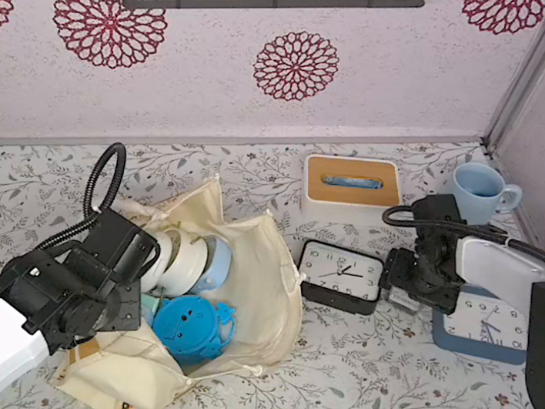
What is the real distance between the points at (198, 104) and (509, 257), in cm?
73.2
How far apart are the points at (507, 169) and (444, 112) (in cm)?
18.9
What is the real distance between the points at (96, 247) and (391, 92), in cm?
84.7
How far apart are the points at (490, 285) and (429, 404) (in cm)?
31.9
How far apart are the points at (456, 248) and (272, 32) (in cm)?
56.0
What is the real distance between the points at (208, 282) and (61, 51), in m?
0.531
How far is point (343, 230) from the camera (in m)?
1.091
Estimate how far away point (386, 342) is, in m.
0.947
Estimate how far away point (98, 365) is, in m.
0.814
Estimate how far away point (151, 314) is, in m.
0.911
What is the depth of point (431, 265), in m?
0.752
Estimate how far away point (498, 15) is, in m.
1.053
